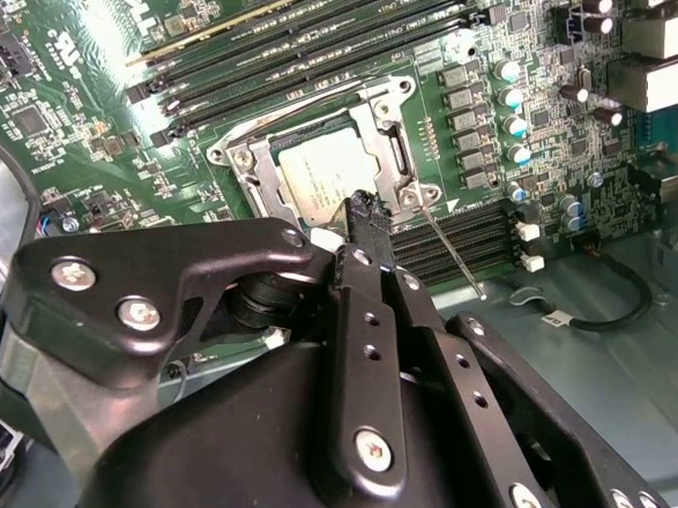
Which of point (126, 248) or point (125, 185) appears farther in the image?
point (125, 185)

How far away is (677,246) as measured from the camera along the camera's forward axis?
0.20 m

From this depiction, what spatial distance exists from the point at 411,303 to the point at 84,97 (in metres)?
0.18

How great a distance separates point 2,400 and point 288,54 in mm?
169

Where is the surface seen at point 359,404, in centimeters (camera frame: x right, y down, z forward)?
(0.3, 2.4, 7.1)

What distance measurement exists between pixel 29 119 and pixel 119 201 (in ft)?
0.17

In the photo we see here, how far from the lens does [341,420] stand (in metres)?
0.07

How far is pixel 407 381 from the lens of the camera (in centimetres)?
9.2

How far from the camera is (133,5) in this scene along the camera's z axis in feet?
0.61

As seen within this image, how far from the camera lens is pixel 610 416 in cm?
18.1

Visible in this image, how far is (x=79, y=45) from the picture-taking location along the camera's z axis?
191 mm

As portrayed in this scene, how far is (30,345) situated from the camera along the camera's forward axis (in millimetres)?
67

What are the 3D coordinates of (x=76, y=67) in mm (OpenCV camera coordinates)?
(-115, -82, 195)

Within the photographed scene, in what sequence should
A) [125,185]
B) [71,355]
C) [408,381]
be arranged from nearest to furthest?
[71,355] → [408,381] → [125,185]

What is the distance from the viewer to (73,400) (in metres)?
0.07

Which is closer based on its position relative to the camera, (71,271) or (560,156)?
(71,271)

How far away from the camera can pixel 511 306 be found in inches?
9.79

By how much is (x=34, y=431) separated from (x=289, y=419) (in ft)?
0.14

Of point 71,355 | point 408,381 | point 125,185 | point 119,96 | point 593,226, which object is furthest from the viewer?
point 593,226

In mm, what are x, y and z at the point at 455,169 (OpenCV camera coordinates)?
(58, -42, 229)

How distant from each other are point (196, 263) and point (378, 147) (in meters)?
0.14
